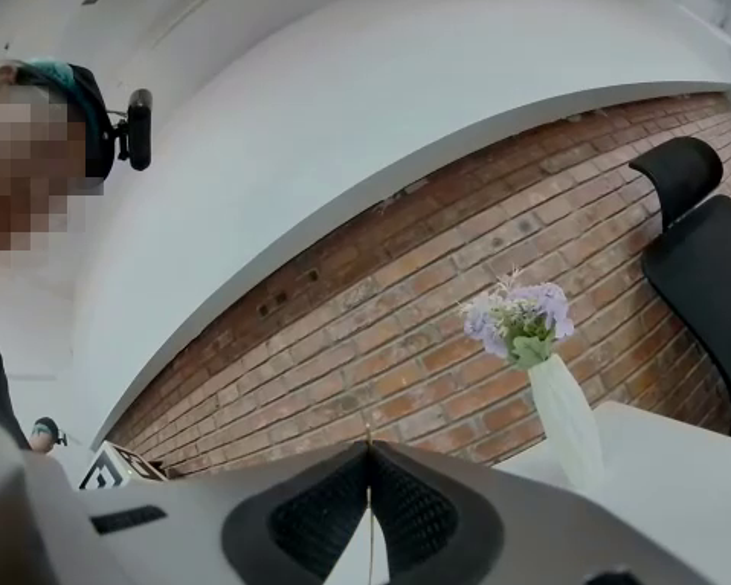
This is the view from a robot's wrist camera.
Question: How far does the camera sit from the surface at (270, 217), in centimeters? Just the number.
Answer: 55.5

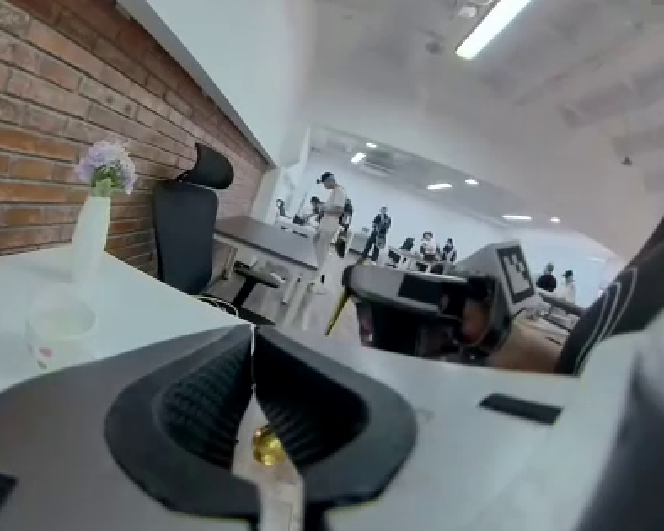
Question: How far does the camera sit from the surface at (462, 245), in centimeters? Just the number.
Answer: 507.4

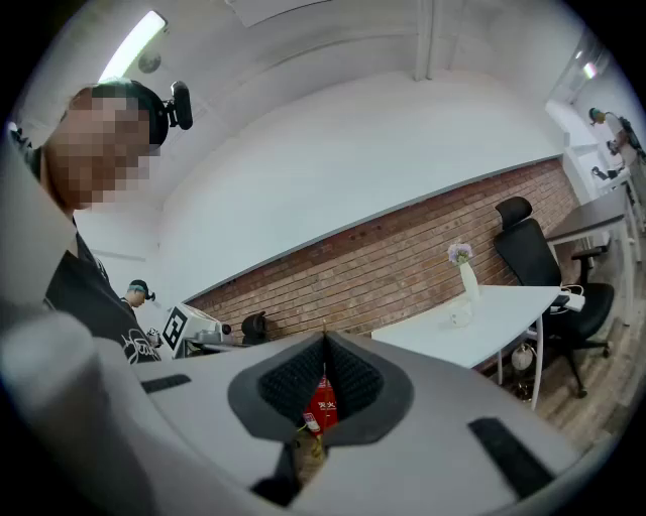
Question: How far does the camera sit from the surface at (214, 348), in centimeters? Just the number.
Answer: 16.1

